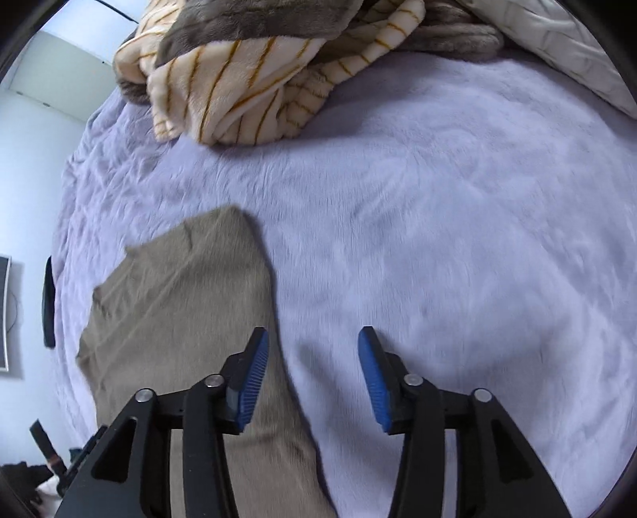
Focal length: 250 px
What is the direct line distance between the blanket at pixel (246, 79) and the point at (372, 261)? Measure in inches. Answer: approximately 4.9 inches
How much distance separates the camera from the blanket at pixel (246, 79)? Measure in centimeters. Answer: approximately 10.0 centimeters
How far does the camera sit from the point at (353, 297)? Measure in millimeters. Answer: approximately 132 millimeters
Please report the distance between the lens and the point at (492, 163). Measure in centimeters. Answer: approximately 10.8 centimeters
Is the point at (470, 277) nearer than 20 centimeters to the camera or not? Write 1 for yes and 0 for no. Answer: 1
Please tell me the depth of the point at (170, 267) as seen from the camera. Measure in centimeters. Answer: approximately 20.0 centimeters
